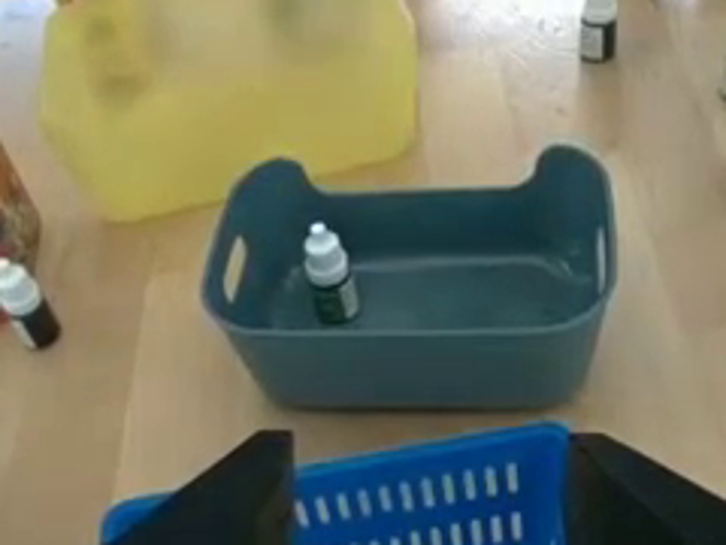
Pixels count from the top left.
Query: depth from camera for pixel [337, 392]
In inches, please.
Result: 15.0
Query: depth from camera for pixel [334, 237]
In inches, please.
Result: 16.1
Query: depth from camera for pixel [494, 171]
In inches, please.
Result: 19.4
